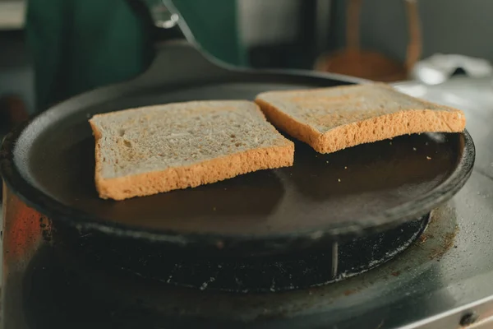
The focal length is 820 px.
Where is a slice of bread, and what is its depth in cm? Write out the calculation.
Location: (354, 114)
Opposite edges: (262, 109), (464, 118)
Span in pixels = √((464 − 262)² + (118 − 109)²) = 202 px
Physical span ≈ 12.5 cm
Distance from the camera = focal length × physical span / span in pixels = 820 × 12.5 / 202 = 50.7 cm
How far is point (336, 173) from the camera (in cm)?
47.4
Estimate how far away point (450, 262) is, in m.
0.450
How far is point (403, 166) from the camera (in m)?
0.480
